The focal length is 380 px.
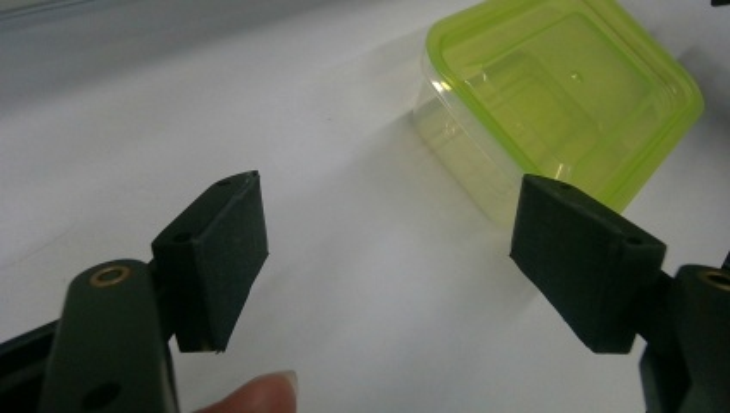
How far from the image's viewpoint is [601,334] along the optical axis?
0.08 m

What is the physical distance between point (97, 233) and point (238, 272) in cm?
8.6

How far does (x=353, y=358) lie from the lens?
14.7cm

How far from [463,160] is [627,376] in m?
0.13

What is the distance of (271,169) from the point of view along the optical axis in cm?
16.8

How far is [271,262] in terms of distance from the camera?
5.98 inches

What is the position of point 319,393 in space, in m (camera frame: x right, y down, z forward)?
(-0.017, 0.069, 0.138)

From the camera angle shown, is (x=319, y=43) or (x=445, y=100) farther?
(x=319, y=43)

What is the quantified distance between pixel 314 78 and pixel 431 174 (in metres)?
0.08

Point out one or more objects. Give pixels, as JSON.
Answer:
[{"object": "box", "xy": [560, 93]}]

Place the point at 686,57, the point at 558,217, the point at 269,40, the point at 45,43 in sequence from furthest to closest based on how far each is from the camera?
the point at 686,57
the point at 269,40
the point at 45,43
the point at 558,217

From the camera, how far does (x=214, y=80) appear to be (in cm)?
17.7

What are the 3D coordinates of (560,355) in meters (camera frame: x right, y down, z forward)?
(0.092, 0.070, 0.175)

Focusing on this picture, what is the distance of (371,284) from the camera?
0.16 meters

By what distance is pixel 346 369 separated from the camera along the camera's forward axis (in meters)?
0.14

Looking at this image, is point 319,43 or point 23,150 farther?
point 319,43

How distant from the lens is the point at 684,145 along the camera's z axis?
27.7cm

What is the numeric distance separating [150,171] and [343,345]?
0.10 meters
